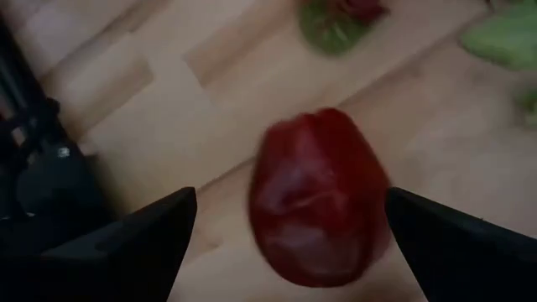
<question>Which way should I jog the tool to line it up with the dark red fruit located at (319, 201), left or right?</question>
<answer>right</answer>
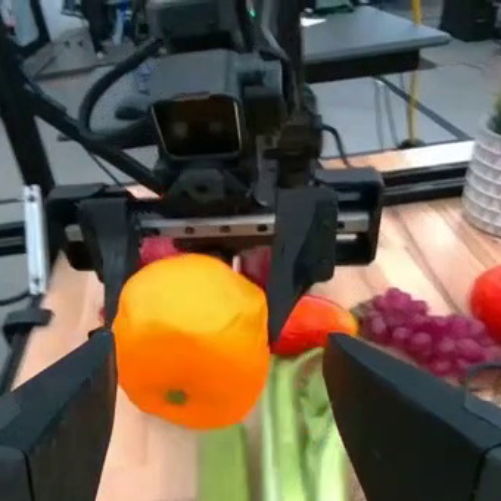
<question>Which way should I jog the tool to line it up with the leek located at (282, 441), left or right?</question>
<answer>right</answer>
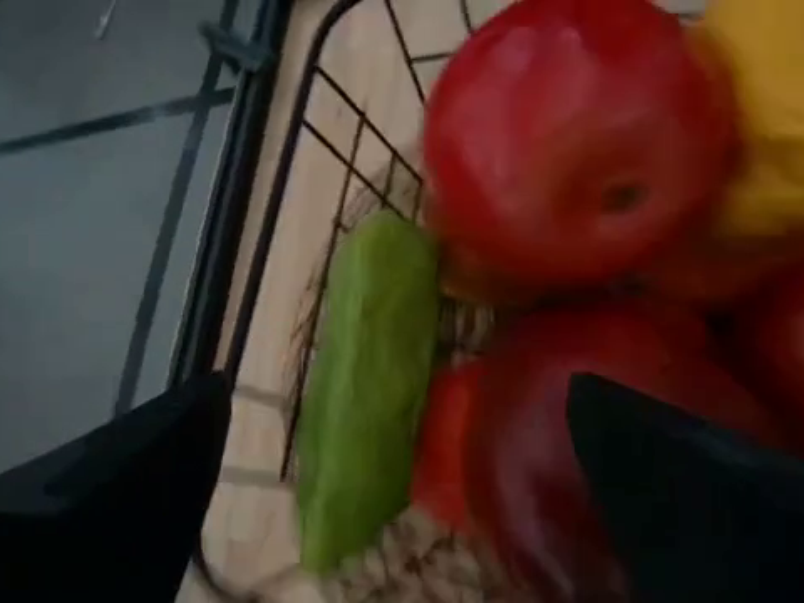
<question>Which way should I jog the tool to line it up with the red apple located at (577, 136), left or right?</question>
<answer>right</answer>
